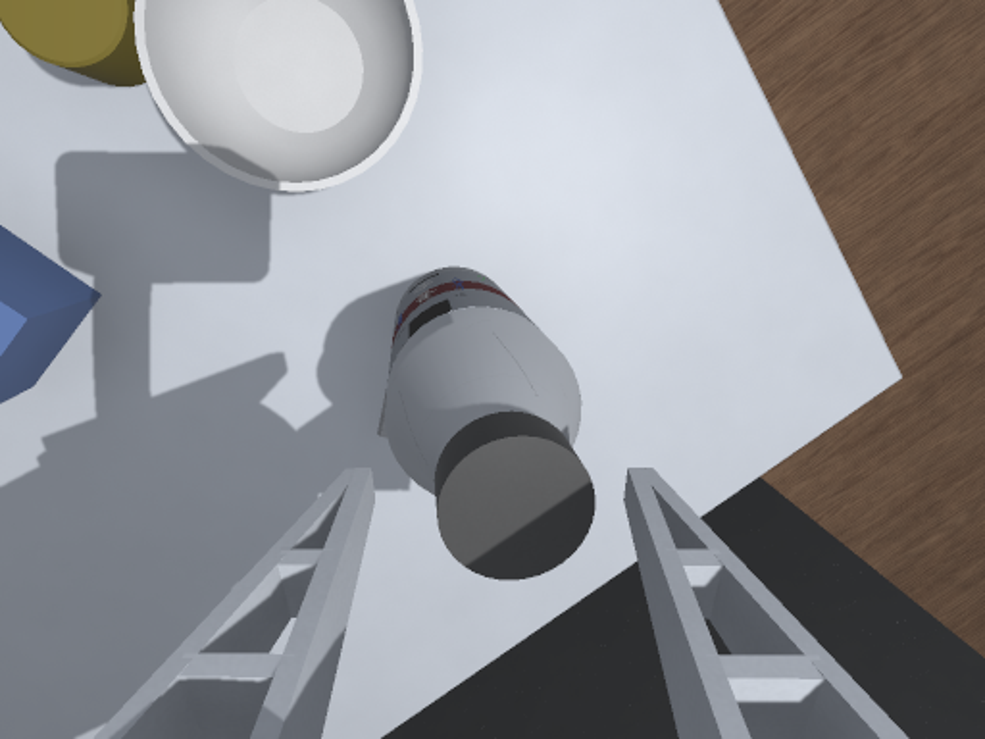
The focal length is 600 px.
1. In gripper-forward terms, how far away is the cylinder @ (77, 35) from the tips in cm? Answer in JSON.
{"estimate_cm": 13}
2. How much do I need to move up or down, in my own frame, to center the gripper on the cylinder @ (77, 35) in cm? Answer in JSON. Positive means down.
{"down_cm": -7}
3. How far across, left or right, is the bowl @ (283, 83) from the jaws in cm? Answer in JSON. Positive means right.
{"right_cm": -8}
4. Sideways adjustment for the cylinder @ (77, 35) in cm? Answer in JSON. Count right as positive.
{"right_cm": -13}
